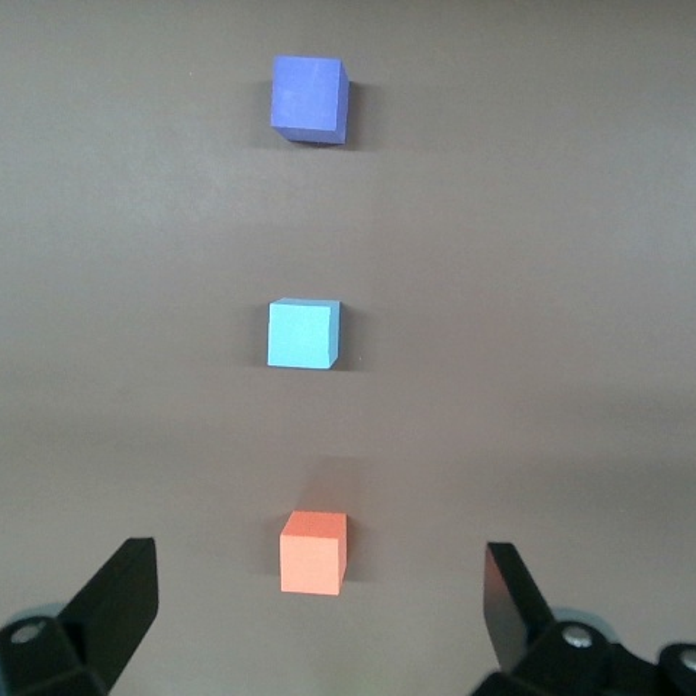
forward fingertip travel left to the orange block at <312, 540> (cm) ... 38.6
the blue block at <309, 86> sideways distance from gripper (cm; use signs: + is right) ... -3.3
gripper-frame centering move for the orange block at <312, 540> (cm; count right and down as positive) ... (-3.7, 17.8)
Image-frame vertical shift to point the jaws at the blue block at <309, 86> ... up
